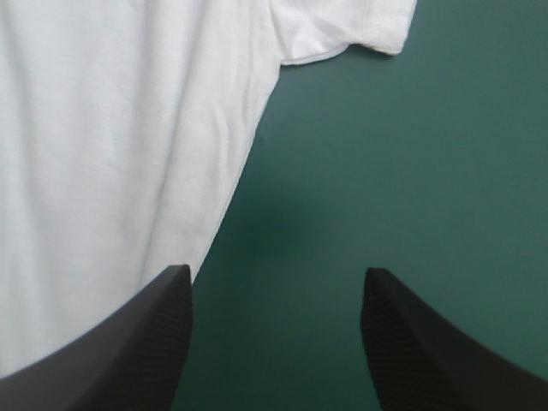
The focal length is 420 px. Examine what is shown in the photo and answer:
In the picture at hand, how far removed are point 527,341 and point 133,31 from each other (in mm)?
257

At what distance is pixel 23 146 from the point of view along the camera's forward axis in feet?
0.65

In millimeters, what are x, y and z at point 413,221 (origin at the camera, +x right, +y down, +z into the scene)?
(73, 18, 220)

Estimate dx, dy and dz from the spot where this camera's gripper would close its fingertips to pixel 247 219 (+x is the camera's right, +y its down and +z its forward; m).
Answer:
(-0.014, -0.015, 0.089)

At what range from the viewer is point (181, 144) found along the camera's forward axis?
0.21 meters

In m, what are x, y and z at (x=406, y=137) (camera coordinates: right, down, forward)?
(0.068, -0.025, 0.217)

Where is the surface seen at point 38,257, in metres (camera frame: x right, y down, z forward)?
(-0.111, 0.034, 0.202)

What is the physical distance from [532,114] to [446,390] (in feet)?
0.66

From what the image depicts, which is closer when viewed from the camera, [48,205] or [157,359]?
[157,359]

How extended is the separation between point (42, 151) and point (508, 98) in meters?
0.23

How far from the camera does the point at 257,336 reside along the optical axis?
0.704ft

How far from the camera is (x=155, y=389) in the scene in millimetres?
91

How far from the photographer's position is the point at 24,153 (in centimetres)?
19.9

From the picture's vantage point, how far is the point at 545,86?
0.22 metres

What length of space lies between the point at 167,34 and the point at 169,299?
0.480 ft

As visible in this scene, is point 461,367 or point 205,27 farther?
point 205,27

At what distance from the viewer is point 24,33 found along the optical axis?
7.78 inches

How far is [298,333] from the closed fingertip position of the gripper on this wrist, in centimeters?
10.4

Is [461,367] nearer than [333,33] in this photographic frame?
Yes

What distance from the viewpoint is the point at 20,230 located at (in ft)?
0.66

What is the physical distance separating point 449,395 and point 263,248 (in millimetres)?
149

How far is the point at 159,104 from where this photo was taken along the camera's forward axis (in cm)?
20.4

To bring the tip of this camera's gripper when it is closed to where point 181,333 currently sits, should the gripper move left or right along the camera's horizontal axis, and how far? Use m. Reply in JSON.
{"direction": "left", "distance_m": 0.025}

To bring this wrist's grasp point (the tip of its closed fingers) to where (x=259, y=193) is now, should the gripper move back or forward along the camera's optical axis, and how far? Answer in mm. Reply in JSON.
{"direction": "forward", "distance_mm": 89}

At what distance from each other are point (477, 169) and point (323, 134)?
8.3 cm
